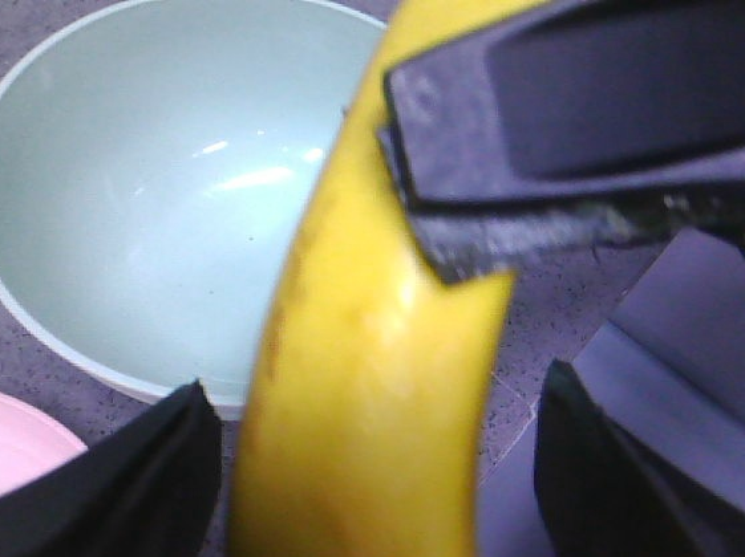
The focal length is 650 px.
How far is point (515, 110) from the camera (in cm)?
8.6
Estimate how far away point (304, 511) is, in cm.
9.9
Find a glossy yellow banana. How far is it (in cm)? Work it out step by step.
Location: (355, 483)
Endpoints: (272, 307), (500, 323)
Apparent span = √((500 - 272)² + (323 - 307)²) = 229 px
Real span ≈ 3.6 cm
Distance from the camera = focal length × real span / apparent span = 650 × 3.6 / 229 = 10.2 cm
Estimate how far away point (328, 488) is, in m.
0.097
